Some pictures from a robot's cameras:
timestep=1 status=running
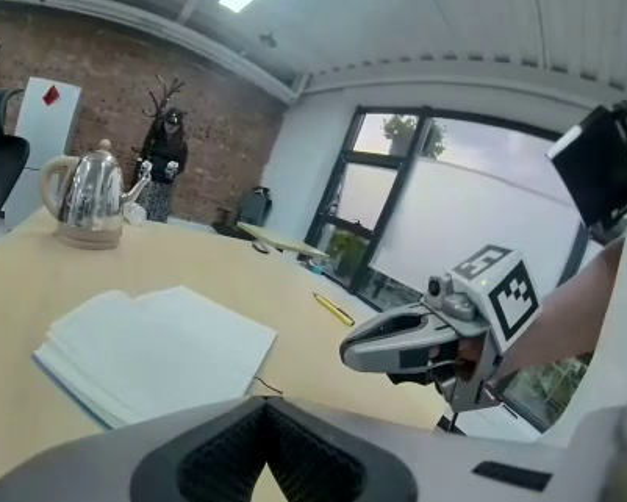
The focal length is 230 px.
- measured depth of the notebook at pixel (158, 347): 0.23 m
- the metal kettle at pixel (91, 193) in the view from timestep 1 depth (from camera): 0.36 m
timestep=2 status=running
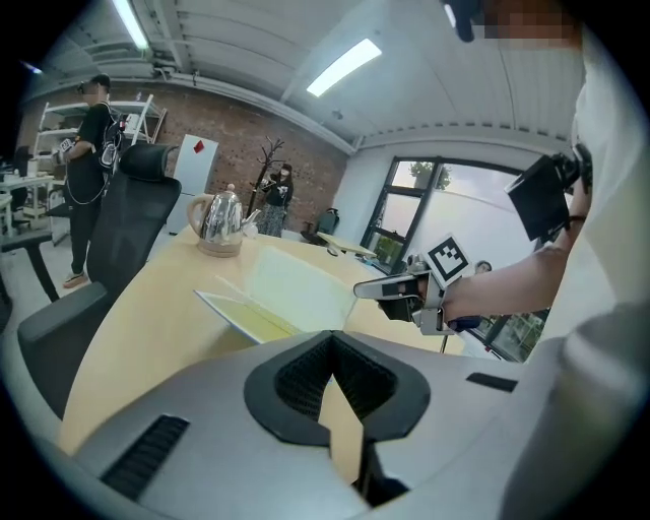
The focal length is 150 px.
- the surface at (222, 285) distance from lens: 0.34 m
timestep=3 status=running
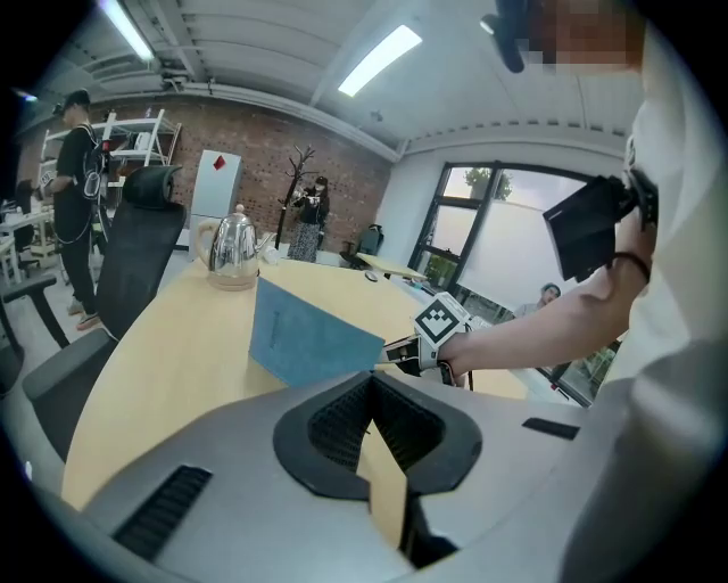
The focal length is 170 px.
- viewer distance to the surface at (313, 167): 2.55 m
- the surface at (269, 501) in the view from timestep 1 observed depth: 0.13 m
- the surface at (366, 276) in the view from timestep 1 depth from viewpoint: 2.57 m
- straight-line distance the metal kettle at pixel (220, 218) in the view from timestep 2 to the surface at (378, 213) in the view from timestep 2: 2.83 m
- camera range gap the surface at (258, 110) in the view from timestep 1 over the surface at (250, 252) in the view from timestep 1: 2.35 m
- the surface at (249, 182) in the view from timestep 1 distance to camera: 3.45 m
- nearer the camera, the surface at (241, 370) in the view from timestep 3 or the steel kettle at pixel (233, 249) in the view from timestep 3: The surface at (241, 370) in the view from timestep 3
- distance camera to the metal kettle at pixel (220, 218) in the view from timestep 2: 0.43 m
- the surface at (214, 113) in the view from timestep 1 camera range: 2.84 m
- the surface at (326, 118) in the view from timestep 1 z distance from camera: 3.16 m
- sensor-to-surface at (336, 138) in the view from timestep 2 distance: 2.78 m
